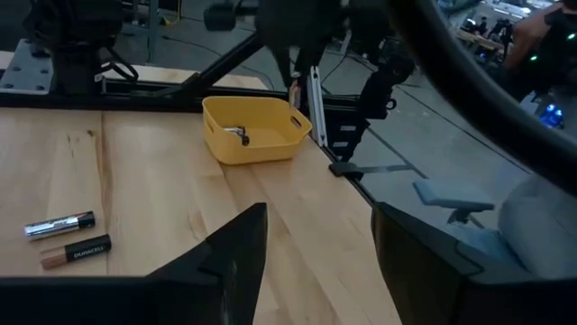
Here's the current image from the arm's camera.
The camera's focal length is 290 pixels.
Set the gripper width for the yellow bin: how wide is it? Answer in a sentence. My estimate is 16.0cm.
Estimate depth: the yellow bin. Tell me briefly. Depth: 51.4cm.
